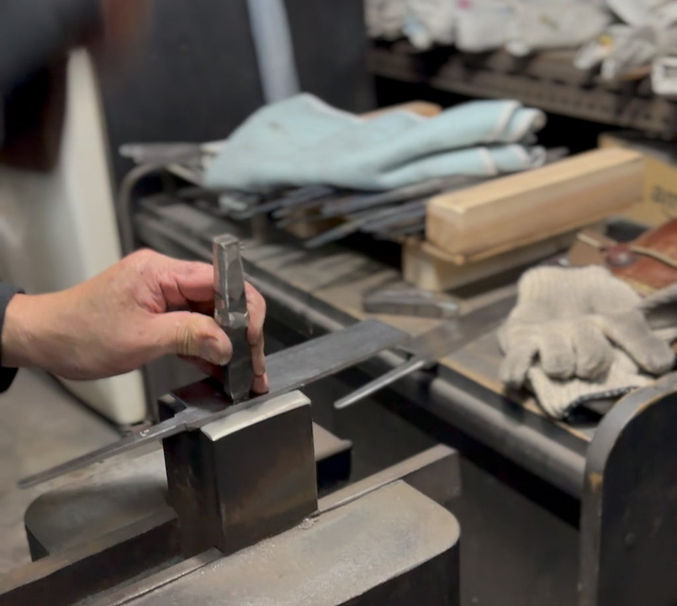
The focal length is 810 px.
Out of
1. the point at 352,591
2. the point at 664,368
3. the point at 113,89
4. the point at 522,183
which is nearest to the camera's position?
the point at 352,591

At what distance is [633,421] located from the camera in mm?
717

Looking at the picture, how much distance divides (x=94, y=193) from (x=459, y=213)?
671 mm

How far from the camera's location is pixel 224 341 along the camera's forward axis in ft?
1.68

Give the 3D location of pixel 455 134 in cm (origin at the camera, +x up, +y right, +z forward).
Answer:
(23, 16, 109)

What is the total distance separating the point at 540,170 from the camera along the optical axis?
1.10 metres

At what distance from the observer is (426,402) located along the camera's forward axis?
3.01ft

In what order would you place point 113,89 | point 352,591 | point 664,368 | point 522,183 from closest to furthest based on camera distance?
point 352,591
point 664,368
point 522,183
point 113,89

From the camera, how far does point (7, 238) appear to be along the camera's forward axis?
1.39 m

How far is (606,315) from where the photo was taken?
88 centimetres

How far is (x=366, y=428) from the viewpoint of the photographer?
3.42 ft

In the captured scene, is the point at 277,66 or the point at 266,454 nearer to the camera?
the point at 266,454

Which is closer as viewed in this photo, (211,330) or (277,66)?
(211,330)

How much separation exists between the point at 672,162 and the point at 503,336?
546 millimetres

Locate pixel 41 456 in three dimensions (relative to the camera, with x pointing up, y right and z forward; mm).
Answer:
(-250, -485, 1317)

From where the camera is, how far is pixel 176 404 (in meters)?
0.53

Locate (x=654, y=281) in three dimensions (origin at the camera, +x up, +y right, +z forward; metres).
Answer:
(0.03, 0.38, 0.97)

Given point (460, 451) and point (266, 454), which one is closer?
point (266, 454)

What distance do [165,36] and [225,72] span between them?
0.43 ft

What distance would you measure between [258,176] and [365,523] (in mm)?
721

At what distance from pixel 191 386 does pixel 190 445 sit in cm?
5

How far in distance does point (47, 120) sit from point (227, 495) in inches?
37.0

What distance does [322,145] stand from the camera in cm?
121
